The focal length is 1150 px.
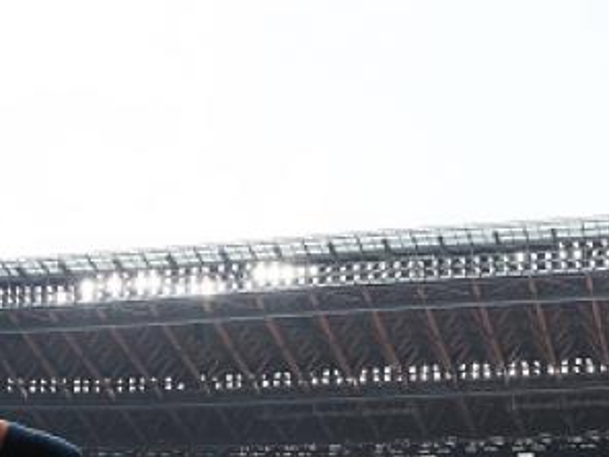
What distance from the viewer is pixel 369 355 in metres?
50.3

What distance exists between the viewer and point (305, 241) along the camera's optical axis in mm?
45382

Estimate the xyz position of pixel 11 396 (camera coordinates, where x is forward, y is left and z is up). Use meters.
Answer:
(56.08, 14.13, -8.08)

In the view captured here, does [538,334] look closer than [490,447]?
Yes

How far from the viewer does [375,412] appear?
5416 cm

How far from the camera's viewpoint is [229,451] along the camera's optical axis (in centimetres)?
6066

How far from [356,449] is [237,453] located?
639 cm

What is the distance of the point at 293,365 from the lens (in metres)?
50.3

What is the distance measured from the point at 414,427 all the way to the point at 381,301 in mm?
12634

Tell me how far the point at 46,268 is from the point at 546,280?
20.8 metres

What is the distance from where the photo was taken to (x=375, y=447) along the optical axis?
58.4 meters

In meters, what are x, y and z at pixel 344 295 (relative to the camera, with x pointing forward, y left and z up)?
(45.47, -1.60, -2.64)

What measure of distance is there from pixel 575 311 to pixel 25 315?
23.0 meters

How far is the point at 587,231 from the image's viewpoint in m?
43.1

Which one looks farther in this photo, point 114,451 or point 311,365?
point 114,451

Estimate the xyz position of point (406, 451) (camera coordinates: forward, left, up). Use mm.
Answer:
(58260, -5157, -11243)

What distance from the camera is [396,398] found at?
5096 cm

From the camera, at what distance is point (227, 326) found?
48480mm

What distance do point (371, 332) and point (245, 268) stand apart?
609 cm

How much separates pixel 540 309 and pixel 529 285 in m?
2.20
